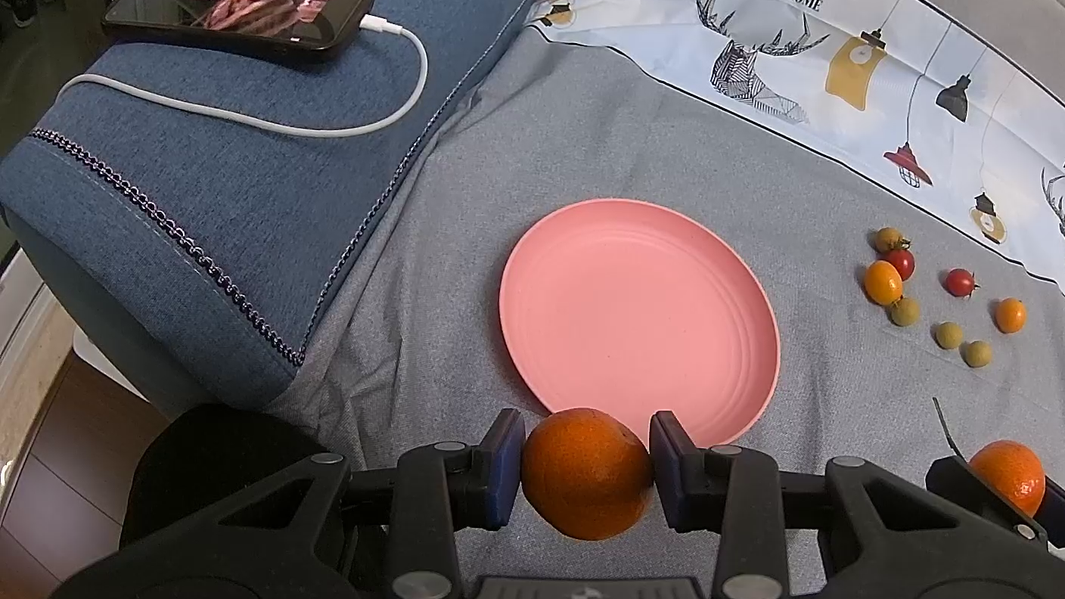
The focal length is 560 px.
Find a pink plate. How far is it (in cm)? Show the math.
Position in the image: (632, 311)
Endpoints: (503, 273), (778, 367)
Size in the image = √((778 - 503)² + (367 - 273)²) = 291 px
Actual size ≈ 19.7 cm
Depth = focal length × actual size / size in the image = 560 × 19.7 / 291 = 37.9 cm
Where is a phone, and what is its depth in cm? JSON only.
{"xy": [249, 8], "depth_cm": 22.9}
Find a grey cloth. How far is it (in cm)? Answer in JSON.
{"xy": [405, 363], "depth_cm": 30.9}
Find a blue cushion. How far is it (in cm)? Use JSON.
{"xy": [225, 234], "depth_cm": 20.4}
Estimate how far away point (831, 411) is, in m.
0.384
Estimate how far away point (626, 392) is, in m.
0.354
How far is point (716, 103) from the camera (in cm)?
56.3
